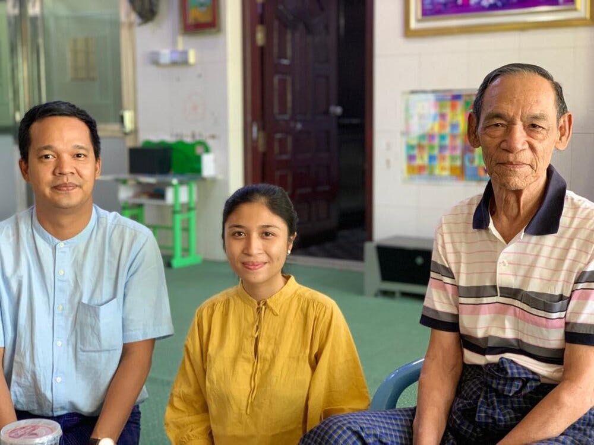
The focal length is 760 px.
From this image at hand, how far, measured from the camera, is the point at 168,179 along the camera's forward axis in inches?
206

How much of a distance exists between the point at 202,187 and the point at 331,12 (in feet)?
5.93

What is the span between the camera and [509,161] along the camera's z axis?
1.43 m

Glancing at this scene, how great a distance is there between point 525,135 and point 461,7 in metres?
3.30

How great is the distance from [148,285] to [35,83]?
4.74 metres

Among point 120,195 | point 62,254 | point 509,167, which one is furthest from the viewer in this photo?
point 120,195

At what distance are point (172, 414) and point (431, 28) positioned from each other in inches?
136

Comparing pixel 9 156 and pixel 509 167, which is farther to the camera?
pixel 9 156

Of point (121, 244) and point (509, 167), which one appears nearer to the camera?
point (509, 167)

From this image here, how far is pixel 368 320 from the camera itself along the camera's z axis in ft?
13.0

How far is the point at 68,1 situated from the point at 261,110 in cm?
177

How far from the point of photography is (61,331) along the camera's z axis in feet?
5.54

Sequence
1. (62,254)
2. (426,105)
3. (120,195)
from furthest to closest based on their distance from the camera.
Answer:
(120,195) → (426,105) → (62,254)

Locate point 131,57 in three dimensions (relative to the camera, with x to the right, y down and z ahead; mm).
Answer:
(-1278, -1273, 5844)

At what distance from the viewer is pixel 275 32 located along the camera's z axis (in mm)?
5633

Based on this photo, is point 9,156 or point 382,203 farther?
point 9,156

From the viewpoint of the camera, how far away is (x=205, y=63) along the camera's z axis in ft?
18.2

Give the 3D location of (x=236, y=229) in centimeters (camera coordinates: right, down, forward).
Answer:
(-14, 2, 168)

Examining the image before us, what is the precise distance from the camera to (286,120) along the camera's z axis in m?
5.80

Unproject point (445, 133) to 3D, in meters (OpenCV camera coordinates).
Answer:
(0.91, -0.54, 4.64)

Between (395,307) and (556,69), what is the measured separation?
151cm

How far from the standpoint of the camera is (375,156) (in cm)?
491

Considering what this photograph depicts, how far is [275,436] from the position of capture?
1.67 meters
